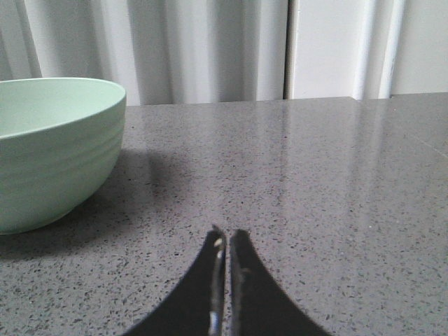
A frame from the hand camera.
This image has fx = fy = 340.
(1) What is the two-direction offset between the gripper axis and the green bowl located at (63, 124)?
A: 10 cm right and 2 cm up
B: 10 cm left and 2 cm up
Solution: B
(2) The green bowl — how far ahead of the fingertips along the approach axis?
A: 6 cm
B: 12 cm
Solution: B
